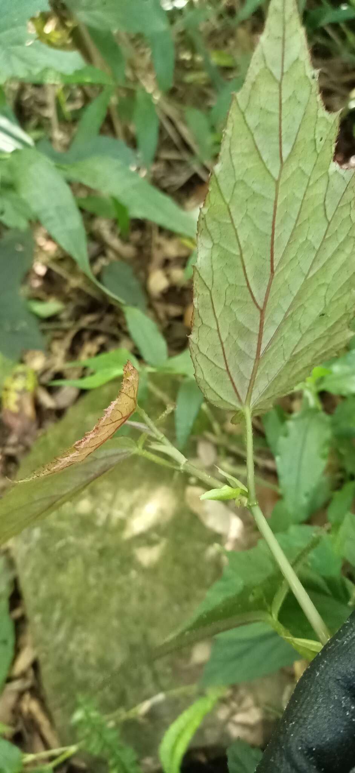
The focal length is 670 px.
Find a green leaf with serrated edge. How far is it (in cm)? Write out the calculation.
Location: (131, 191)
Endpoints: (68, 164), (195, 229)
Size in pixels = sqrt((195 - 68)^2 + (229 - 164)^2) = 143 px
Real size ≈ 8.1 cm
Depth = focal length * real size / size in pixels = 670 * 8.1 / 143 = 38.0 cm
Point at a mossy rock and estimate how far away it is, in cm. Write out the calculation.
Location: (113, 585)
Endpoints: (104, 387), (141, 755)
Size in pixels = sqrt((141 - 104)^2 + (755 - 387)^2) = 370 px
Real size ≈ 26.9 cm
Depth = focal length * real size / size in pixels = 670 * 26.9 / 370 = 48.7 cm
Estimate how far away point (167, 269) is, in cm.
65.0
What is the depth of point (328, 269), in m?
0.172
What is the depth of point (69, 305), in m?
0.659
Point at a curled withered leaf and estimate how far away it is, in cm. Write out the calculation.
Location: (100, 427)
Endpoints: (21, 481), (136, 372)
Size in pixels = sqrt((136 - 21)^2 + (481 - 372)^2) = 158 px
Real size ≈ 4.0 cm
Depth = focal length * real size / size in pixels = 670 * 4.0 / 158 = 17.0 cm
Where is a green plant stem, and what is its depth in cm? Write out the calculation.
Location: (274, 542)
Endpoints: (244, 408), (323, 642)
Size in pixels = sqrt((323 - 244)^2 + (642 - 408)^2) = 247 px
Real size ≈ 7.4 cm
Depth = focal length * real size / size in pixels = 670 * 7.4 / 247 = 20.1 cm
